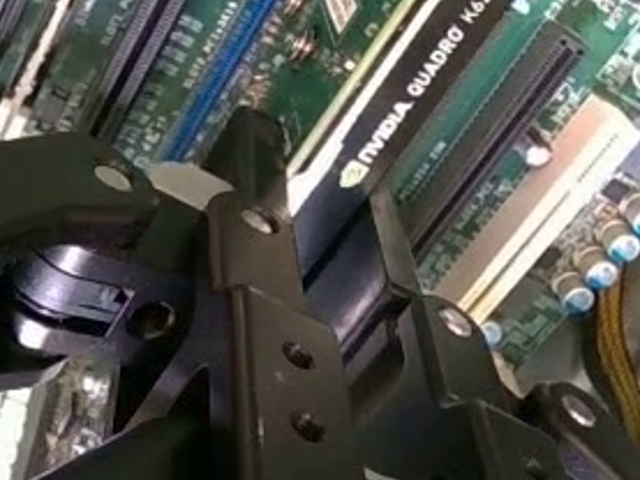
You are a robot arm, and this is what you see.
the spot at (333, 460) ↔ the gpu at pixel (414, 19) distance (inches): 2.7
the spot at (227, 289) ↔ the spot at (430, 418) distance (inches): 1.1
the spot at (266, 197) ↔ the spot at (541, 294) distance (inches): 5.4
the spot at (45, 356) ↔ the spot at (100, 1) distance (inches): 4.2
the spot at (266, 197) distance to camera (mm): 125
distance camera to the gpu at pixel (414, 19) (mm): 125
